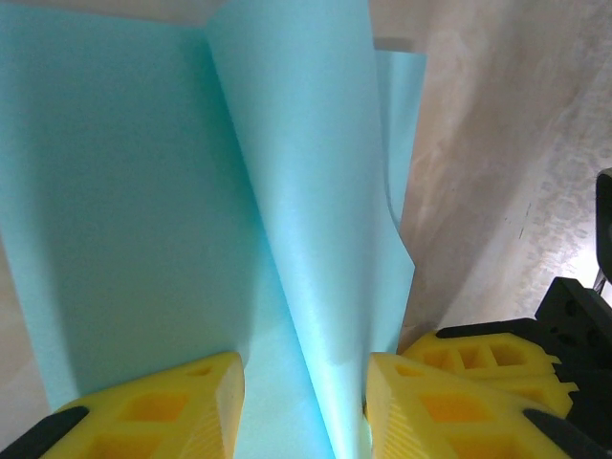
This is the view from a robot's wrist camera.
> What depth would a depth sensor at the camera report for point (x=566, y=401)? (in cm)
11.4 centimetres
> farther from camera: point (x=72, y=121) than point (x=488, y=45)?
no
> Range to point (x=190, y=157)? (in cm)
6.9 centimetres
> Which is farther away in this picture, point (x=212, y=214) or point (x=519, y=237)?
point (x=519, y=237)
